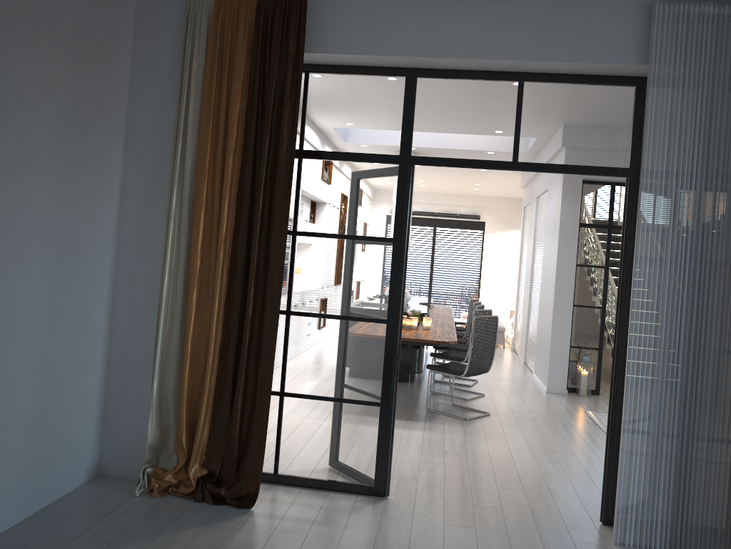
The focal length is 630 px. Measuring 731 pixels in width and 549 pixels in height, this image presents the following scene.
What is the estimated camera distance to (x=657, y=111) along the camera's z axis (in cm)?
356

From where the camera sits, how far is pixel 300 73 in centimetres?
372

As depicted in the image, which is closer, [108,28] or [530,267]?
[108,28]

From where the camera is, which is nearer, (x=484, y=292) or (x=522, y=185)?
(x=522, y=185)

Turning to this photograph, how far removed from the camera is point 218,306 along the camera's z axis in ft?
12.4

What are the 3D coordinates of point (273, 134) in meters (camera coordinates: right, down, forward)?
(-0.55, -0.74, 3.78)

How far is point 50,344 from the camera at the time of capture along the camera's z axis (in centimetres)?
339

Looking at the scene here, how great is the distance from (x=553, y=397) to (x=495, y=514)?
4057 millimetres

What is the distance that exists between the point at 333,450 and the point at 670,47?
3.11 m

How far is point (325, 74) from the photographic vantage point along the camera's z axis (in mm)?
4064

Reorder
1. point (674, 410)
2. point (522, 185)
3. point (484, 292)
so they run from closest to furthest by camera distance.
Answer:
point (674, 410)
point (522, 185)
point (484, 292)

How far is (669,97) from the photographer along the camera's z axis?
3543 mm

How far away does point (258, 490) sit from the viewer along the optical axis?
3618 millimetres

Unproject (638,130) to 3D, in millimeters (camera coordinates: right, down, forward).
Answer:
(1642, -765, 3806)

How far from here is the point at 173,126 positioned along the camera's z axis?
156 inches

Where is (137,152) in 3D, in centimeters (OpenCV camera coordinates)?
(-144, -66, 398)

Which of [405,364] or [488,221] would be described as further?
[488,221]

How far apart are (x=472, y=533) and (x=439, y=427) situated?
7.40 ft

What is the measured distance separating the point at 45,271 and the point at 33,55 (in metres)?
1.08

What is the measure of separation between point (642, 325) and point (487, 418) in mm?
3031

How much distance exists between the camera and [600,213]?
26.4 ft

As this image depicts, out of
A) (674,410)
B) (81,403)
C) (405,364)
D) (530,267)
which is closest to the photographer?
(674,410)

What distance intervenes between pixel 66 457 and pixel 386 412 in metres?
1.89
